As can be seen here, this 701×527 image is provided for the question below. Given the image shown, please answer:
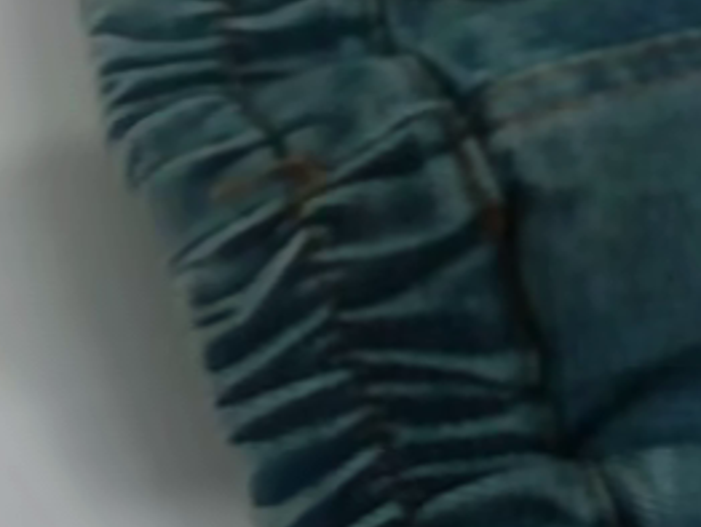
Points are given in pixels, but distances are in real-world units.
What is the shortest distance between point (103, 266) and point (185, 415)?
1.00 inches

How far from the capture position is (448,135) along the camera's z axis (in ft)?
0.723

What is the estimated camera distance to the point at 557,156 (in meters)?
0.218

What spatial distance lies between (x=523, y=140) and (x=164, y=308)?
0.184ft

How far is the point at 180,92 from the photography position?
0.753 ft

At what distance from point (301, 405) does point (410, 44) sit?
0.056 m

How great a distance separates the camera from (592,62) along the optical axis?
0.223 m

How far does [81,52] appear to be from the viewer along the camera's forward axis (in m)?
0.244

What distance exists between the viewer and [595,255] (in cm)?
21.8

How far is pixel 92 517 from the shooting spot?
22.0cm

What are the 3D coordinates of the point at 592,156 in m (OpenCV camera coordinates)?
(0.032, -0.014, 0.219)

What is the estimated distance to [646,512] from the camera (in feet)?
0.700

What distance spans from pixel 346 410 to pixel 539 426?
26mm

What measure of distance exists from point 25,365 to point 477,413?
6.3 centimetres

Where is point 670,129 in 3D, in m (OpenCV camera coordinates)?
(0.043, -0.018, 0.221)

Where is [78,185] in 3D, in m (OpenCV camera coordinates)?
(-0.040, -0.011, 0.237)

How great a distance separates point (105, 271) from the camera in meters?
0.232
